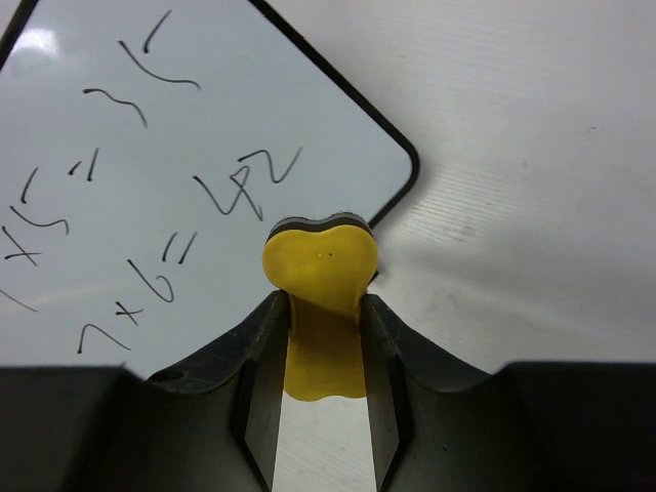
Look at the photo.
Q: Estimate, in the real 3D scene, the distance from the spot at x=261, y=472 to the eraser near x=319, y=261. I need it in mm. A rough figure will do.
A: 66
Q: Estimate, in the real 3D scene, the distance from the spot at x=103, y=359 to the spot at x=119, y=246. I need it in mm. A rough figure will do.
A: 88
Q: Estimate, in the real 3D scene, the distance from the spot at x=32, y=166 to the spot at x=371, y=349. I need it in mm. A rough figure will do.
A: 217
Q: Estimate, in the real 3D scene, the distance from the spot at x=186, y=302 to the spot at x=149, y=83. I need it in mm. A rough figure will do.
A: 132
